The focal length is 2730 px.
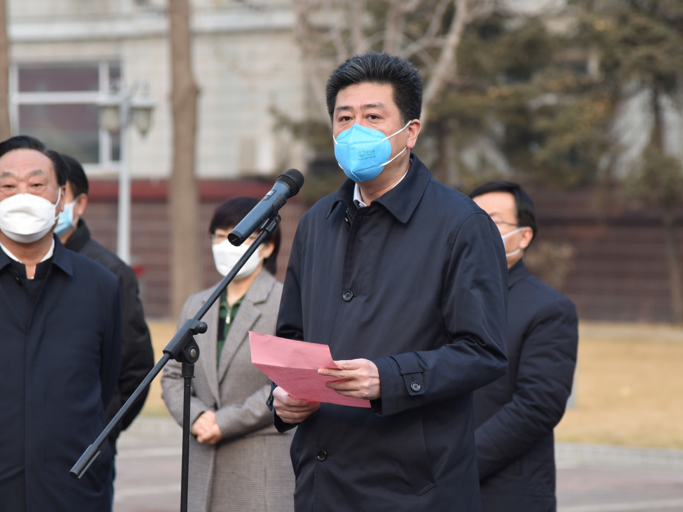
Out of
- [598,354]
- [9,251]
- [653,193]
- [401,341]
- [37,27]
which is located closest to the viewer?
[401,341]

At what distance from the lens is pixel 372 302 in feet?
22.9

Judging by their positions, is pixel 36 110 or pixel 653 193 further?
pixel 36 110

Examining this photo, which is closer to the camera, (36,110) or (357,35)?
(357,35)

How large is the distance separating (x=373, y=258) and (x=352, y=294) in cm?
11

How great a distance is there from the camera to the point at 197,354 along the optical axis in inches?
319

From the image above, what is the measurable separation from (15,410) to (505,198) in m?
2.88

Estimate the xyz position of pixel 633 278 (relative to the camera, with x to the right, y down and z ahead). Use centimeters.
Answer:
(569, 43, 5321)

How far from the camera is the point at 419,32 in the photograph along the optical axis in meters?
50.0

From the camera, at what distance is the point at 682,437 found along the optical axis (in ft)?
84.3

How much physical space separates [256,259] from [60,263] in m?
2.18

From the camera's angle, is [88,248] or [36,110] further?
[36,110]

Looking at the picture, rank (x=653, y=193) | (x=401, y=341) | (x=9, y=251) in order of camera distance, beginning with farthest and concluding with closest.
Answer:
1. (x=653, y=193)
2. (x=9, y=251)
3. (x=401, y=341)

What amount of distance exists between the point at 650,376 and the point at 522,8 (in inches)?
767

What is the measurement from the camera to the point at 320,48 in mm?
51956

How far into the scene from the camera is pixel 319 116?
5499 centimetres

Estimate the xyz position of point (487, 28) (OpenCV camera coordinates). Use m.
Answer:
(2.80, -4.36, 52.35)

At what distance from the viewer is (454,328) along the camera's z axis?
696 centimetres

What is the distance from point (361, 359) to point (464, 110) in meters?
43.3

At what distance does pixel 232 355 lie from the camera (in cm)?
1072

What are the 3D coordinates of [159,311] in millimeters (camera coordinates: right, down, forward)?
(-3837, 1178, 57683)

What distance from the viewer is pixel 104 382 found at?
9.30 meters

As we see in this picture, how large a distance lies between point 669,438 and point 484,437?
53.0ft
